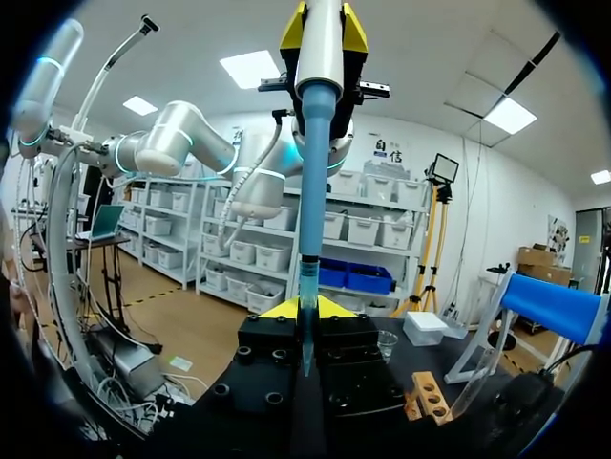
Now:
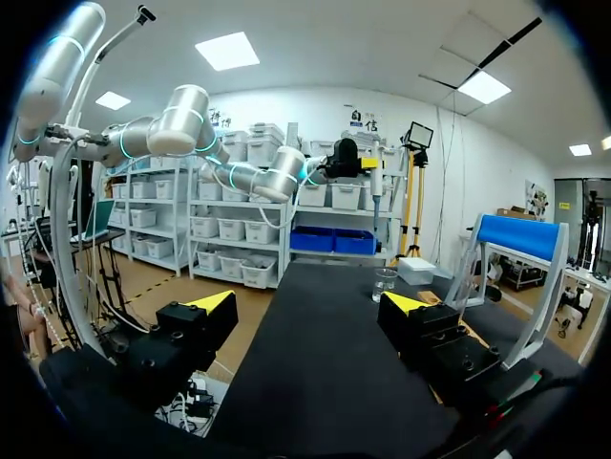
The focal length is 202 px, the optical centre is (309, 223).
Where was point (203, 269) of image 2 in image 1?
[210, 286]
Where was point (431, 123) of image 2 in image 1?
[457, 156]
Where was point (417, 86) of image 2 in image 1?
[444, 115]
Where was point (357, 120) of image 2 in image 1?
[381, 149]
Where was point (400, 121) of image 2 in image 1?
[425, 153]
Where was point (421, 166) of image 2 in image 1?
[444, 202]
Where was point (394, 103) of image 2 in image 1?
[420, 133]
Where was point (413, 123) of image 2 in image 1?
[438, 155]
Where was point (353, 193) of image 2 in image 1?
[371, 228]
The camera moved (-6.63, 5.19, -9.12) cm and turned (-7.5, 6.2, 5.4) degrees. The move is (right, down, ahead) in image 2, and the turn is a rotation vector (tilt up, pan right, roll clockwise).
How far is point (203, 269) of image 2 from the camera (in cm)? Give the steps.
Match in image 1: (210, 286)
Lens distortion: too large to triangulate
Estimated depth ≈ 218.3 cm
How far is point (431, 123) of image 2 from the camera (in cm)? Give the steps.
Match in image 1: (457, 156)
Lens distortion: too large to triangulate
Estimated depth ≈ 225.1 cm
